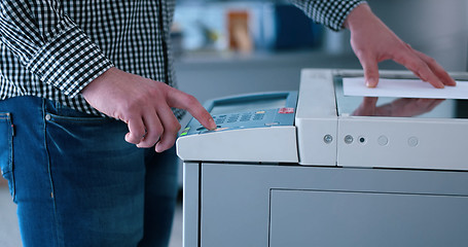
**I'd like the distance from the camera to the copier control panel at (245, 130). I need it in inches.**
43.7

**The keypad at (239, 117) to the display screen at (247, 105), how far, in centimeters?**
18.0

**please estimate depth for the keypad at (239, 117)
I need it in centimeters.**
120.4

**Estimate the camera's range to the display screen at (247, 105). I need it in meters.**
1.382

